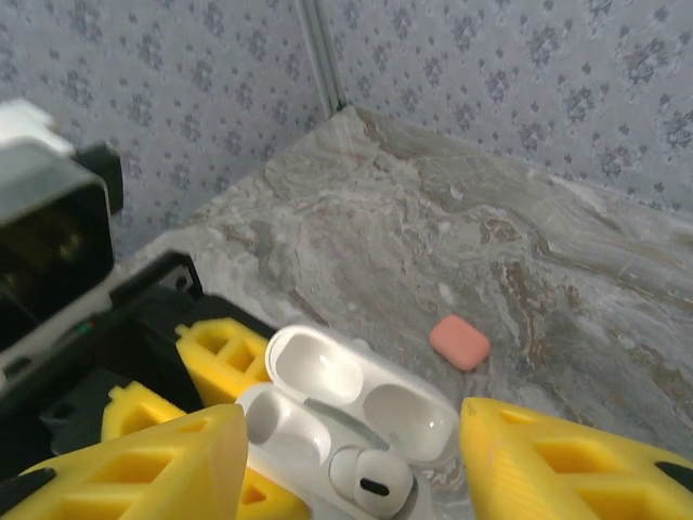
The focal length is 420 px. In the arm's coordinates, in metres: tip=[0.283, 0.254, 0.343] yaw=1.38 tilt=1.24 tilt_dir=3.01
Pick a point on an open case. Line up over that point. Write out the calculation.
Open case: pixel (326, 402)
Where the gripper would land: (363, 442)
Gap right in the picture ≈ -0.009 m
Gap up in the picture ≈ 0.010 m
Picture right, in the arm's axes = (cos(yaw), sin(yaw)) = (cos(1.38), sin(1.38)) = (0.190, 0.982)
Picture up, in the arm's axes = (-sin(yaw), cos(yaw)) = (-0.982, 0.190)
Move = gap right × picture right + gap up × picture up = -0.009 × (0.190, 0.982) + 0.010 × (-0.982, 0.190) = (-0.012, -0.007) m
Goal = tip + move = (0.283, 0.254) + (-0.012, -0.007) = (0.271, 0.247) m
Length of the move = √((-0.012)² + (-0.007)²) = 0.014 m
Lined up already (within 0.02 m)? 0.014 < 0.02, so yes
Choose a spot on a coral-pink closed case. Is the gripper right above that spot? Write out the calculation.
Coral-pink closed case: pixel (460, 342)
Where the gripper would land: (363, 442)
Gap right in the picture ≈ 0.059 m
Gap up in the picture ≈ 0.203 m
Picture right, in the arm's axes = (cos(yaw), sin(yaw)) = (cos(1.38), sin(1.38)) = (0.190, 0.982)
Picture up, in the arm's axes = (-sin(yaw), cos(yaw)) = (-0.982, 0.190)
Move = gap right × picture right + gap up × picture up = 0.059 × (0.190, 0.982) + 0.203 × (-0.982, 0.190) = (-0.188, 0.097) m
Goal = tip + move = (0.283, 0.254) + (-0.188, 0.097) = (0.095, 0.351) m
Length of the move = √((-0.188)² + 0.097²) = 0.212 m
Lined up (within 0.02 m)? 0.212 ≥ 0.02, so no
